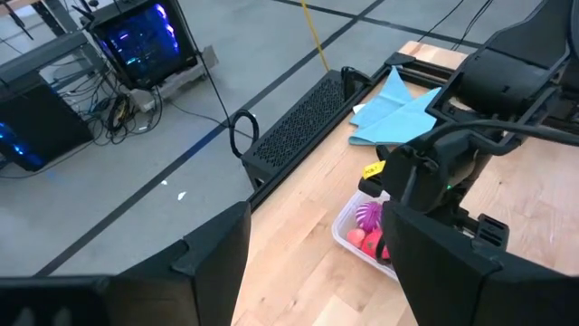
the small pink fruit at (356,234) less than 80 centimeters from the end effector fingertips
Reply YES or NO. YES
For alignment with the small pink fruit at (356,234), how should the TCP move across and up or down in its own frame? right 9.5 centimeters, then down 21.5 centimeters
